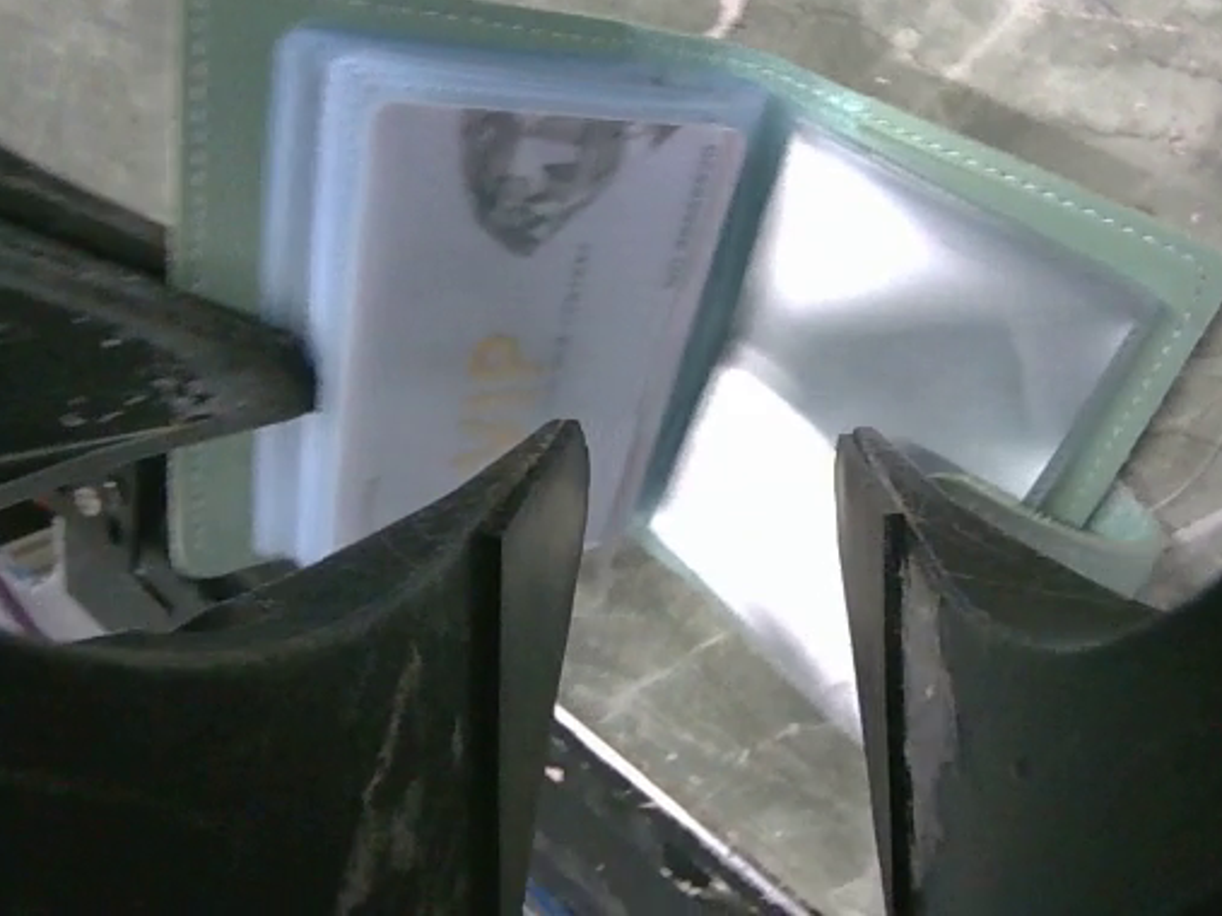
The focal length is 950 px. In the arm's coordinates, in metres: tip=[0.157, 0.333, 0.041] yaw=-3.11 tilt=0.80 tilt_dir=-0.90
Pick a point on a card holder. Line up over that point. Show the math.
Card holder: pixel (897, 278)
Going straight down, the gripper lands at: (807, 390)
Gap right in the image ≈ 0.017 m
Gap up in the image ≈ 0.022 m
Image right, in the arm's axes = (cos(yaw), sin(yaw)) = (cos(-3.11), sin(-3.11)) = (-1.000, -0.032)
Image up, in the arm's axes = (-sin(yaw), cos(yaw)) = (0.032, -1.000)
Move = gap right · image right + gap up · image up = 0.017 · (-1.000, -0.032) + 0.022 · (0.032, -1.000) = (-0.016, -0.023) m
Goal = tip + move = (0.157, 0.333) + (-0.016, -0.023) = (0.141, 0.310) m
Distance to move = √((-0.016)² + (-0.023)²) = 0.028 m
Lined up before moving (within 0.02 m)? 0.028 ≥ 0.02, so no
